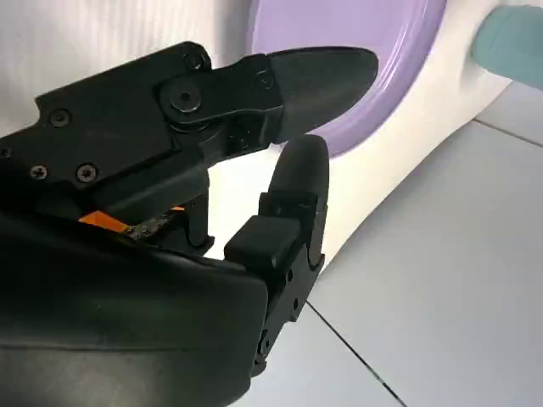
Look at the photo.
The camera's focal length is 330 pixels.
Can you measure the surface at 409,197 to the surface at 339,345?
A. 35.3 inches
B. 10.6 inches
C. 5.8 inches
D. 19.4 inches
B. 10.6 inches

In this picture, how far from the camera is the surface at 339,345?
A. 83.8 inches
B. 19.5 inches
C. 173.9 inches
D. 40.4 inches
B. 19.5 inches

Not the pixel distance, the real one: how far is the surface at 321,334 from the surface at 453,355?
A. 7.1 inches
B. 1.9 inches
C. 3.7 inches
A. 7.1 inches

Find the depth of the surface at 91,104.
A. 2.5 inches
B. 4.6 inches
A. 2.5 inches

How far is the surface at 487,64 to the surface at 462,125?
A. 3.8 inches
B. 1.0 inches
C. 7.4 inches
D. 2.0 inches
C. 7.4 inches

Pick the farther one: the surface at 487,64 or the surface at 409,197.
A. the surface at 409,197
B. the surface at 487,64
A. the surface at 409,197

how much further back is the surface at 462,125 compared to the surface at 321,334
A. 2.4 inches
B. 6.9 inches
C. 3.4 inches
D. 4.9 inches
C. 3.4 inches

